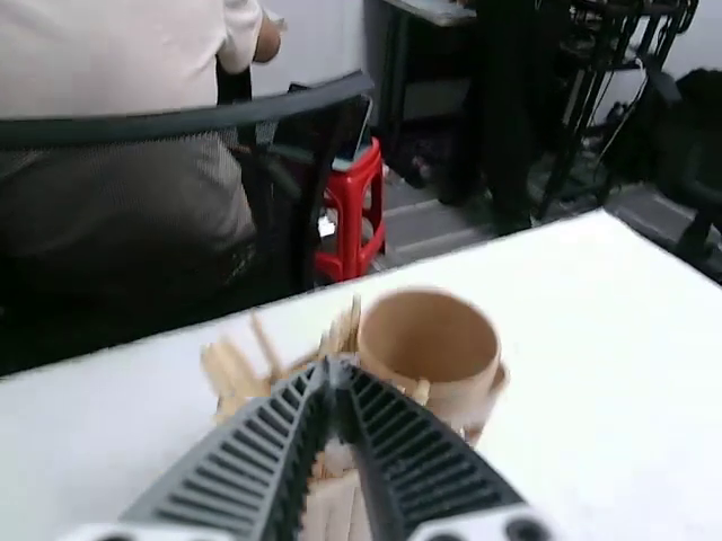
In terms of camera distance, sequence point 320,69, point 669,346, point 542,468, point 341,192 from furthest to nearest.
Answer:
point 320,69, point 341,192, point 669,346, point 542,468

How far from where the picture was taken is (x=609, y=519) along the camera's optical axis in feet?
1.254

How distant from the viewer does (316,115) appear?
60.4 cm

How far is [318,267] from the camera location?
157.6 centimetres

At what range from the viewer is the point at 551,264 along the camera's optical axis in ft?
2.047

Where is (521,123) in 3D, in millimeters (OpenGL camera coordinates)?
(533, 496, -1709)

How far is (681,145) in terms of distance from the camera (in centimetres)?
152.4

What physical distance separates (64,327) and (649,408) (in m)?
0.688

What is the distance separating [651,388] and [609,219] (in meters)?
0.301

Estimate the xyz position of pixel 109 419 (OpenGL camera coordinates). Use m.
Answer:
(-0.211, -0.124, -0.427)

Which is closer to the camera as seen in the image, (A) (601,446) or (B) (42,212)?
(A) (601,446)

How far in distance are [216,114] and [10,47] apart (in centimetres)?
22.5

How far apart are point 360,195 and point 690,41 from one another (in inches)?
77.81

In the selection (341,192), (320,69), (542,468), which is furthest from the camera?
(320,69)

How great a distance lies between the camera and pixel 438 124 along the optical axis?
2542 mm

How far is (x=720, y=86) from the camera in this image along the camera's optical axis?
67.21 inches

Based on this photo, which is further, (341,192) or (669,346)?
(341,192)

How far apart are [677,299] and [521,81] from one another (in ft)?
4.115

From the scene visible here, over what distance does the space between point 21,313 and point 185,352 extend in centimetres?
33.8

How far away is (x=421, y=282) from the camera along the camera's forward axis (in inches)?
23.08

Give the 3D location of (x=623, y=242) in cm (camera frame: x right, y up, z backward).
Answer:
(34.1, 3.7, -66.9)

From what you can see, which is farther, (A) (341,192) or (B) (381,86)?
(B) (381,86)

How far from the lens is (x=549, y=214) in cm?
202.9
